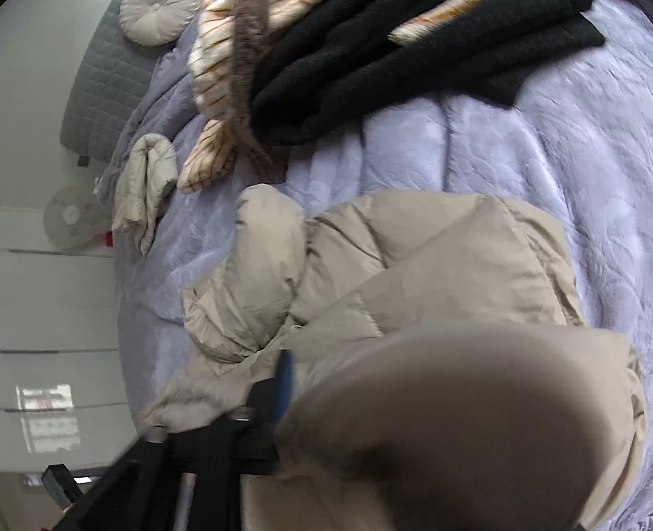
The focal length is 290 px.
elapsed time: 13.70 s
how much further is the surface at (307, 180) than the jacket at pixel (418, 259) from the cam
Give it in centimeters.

Approx. 12.5 cm.

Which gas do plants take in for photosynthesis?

Carbon dioxide

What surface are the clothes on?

They are on a bed with a soft lilac cover.

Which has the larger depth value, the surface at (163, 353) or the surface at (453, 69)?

The surface at (163, 353).

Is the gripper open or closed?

It's hard to tell, because the gripper's tip is partly hidden by the beige fabric.

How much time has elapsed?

13.70 s have elapsed.

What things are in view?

A beige puffy garment, dark folded clothing, striped fabric, a lilac bed cover, a grey quilted item, a round cushion, a fan, pale cabinets and part of a black gripper are in view.

